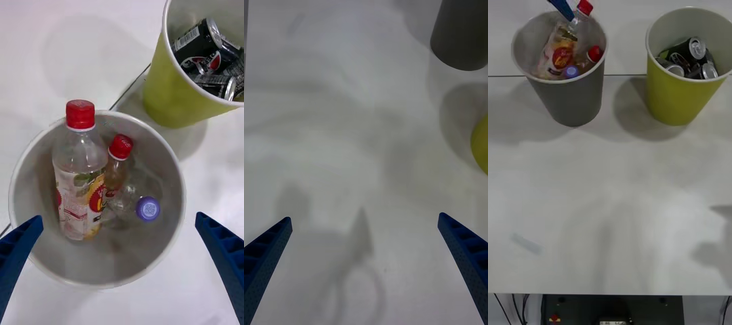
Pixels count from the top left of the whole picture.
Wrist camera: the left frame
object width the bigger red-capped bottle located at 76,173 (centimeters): 6.1
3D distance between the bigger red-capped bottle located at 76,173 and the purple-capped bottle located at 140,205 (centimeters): 9.2
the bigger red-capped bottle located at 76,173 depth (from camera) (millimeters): 232
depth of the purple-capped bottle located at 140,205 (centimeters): 25.8
